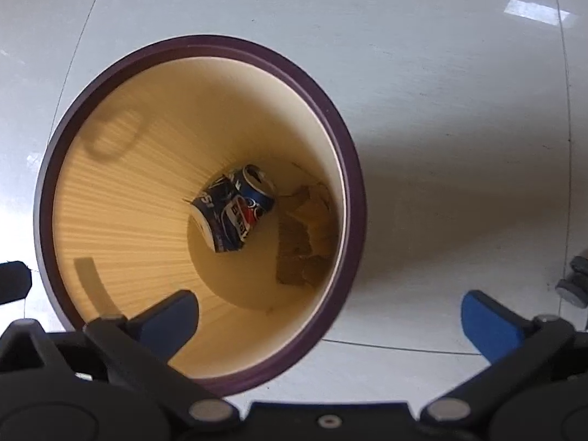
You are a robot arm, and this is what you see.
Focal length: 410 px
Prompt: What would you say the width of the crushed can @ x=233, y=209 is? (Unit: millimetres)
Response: ~88 mm

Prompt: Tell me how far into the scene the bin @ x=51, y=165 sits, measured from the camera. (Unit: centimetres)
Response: ~25.5 cm

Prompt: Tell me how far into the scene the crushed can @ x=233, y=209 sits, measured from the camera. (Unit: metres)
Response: ~0.466 m

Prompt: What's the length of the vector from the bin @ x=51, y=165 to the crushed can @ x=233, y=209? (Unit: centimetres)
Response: ~23.6 cm

